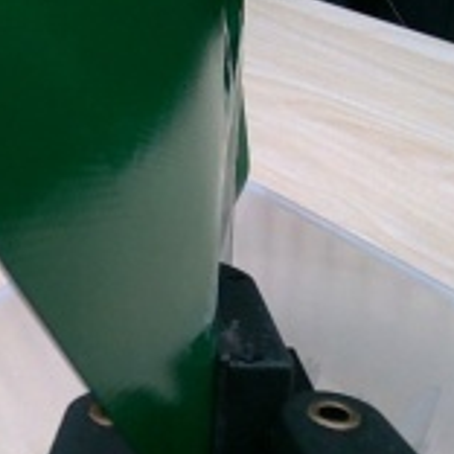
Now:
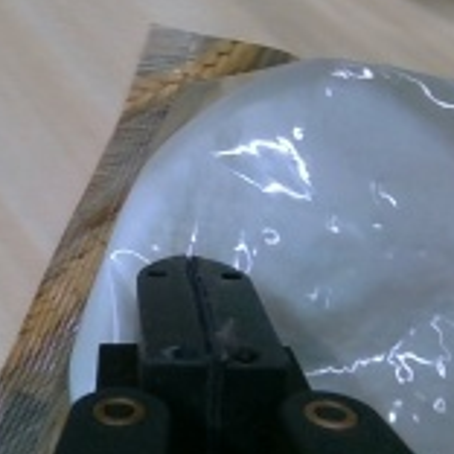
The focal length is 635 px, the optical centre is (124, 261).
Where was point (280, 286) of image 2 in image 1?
out of view
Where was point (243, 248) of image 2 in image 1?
out of view
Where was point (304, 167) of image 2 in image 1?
out of view
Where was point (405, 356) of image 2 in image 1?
out of view
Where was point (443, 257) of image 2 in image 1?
out of view
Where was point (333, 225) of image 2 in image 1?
out of view
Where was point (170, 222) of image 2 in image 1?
out of view
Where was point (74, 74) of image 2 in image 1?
out of view
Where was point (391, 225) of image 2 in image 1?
out of view
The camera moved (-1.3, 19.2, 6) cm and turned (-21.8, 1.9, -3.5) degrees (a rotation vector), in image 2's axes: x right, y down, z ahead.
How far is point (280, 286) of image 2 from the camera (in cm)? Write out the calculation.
Match in image 1: out of view, so can't triangulate
Estimated depth ~ 10.9 cm
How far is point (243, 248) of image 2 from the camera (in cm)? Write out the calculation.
Match in image 1: out of view, so can't triangulate
Estimated depth ~ 11.3 cm
